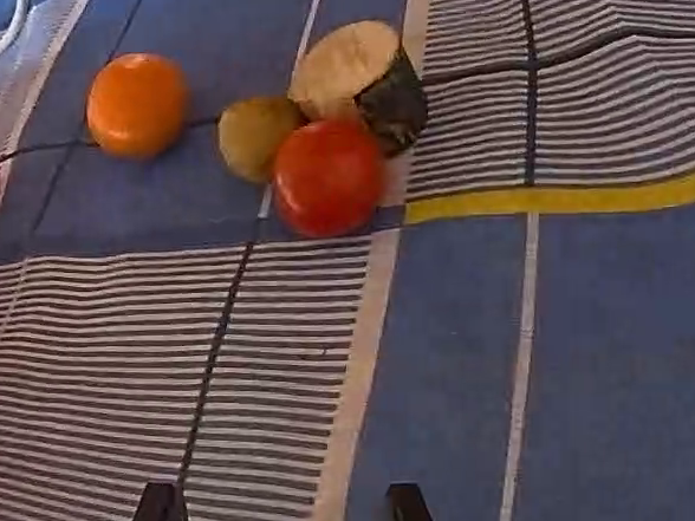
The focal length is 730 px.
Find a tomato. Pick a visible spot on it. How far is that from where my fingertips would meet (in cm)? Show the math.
Where the fingertips would meet: at (286, 509), depth ~ 12.9 cm
Tomato: at (331, 170), depth ~ 17.7 cm
Forward = object depth - fingertip depth = 17.7 - 12.9 = 4.8 cm
Right of the fingertips ~ 1.1 cm
Down from the fingertips ~ -7.1 cm
Distance = sqrt(forward**2 + right**2 + down**2) = sqrt(4.8**2 + 1.1**2 + (-7.1)**2) = 8.6 cm
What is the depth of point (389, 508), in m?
0.11
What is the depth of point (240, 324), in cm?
18.9
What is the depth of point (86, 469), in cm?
19.1
